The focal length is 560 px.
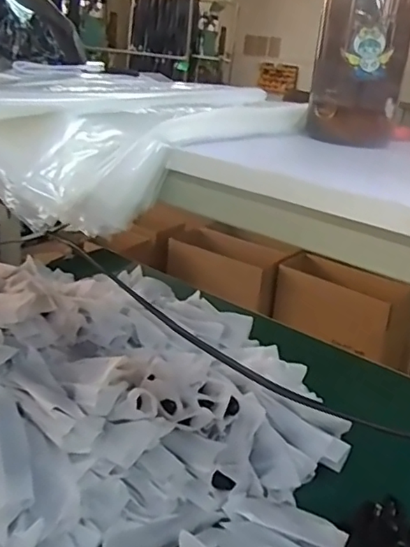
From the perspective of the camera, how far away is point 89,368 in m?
0.76

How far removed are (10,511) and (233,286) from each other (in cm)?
199.2

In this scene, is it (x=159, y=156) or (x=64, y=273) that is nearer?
(x=159, y=156)

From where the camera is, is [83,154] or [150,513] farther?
[150,513]

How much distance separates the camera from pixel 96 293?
2.970 ft

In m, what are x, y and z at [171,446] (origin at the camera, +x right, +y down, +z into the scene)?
(-0.041, 0.215, 0.733)

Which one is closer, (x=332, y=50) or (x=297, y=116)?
(x=332, y=50)

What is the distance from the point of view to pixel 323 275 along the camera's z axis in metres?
2.35

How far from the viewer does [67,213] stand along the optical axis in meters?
0.43

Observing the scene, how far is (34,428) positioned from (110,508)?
5.07 inches

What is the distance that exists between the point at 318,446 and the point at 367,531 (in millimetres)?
150

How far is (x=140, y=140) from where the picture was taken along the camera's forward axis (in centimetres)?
43.5

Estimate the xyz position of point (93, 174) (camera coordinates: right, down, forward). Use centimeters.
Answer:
(-8.5, -7.6, 43.1)

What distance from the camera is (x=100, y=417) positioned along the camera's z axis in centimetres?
70.0

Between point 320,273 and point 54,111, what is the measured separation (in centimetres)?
199.1

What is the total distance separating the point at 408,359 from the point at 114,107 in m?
2.09

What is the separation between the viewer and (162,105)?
540mm

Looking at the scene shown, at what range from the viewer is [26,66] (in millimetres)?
657

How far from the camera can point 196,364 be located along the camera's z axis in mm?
850

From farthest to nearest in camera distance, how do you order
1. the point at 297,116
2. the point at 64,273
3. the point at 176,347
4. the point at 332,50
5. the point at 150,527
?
the point at 64,273
the point at 176,347
the point at 150,527
the point at 297,116
the point at 332,50

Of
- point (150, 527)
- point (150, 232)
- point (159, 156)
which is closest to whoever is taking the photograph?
point (159, 156)

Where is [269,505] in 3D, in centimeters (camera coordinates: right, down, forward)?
(8.2, 28.8, 73.0)

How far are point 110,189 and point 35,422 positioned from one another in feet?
1.20
